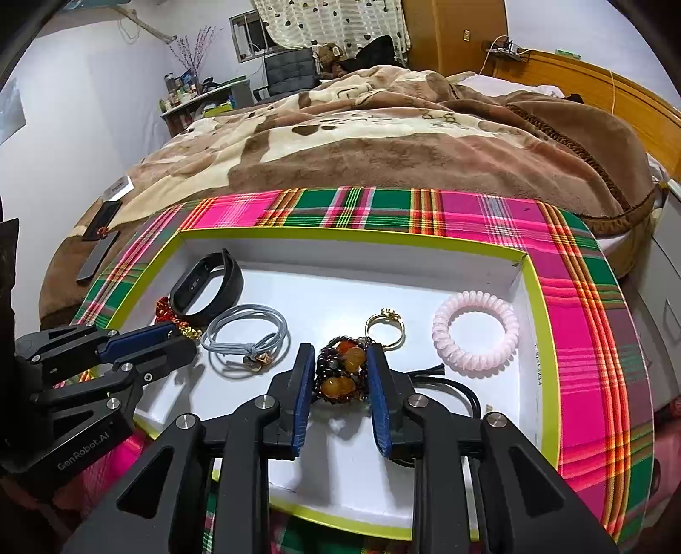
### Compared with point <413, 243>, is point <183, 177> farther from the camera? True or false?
true

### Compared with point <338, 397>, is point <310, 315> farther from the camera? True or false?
true

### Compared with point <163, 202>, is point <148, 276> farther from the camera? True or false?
false

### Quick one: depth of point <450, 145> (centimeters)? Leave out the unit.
45.6

